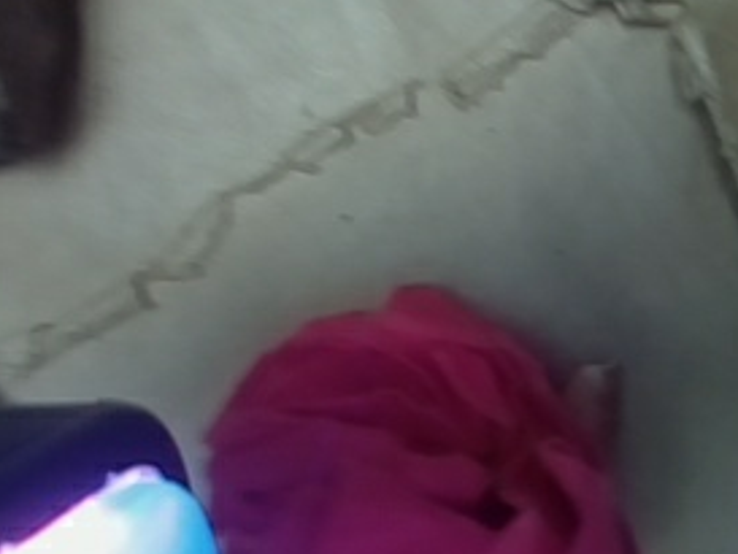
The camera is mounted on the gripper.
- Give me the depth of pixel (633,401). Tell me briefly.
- Maybe 13.1 cm.
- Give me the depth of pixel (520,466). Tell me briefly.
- About 10.1 cm from the camera.
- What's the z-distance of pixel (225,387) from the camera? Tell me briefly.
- Approximately 13.3 cm.
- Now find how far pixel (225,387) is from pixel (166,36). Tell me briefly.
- About 5.0 cm, straight-line.
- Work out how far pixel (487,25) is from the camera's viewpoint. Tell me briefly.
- Close to 12.3 cm.
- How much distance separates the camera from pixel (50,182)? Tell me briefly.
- Maybe 12.9 cm.
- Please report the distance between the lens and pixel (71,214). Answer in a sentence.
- Pixel (71,214) sits about 13.0 cm away.
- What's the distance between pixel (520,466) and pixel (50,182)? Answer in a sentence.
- I get 7.5 cm.
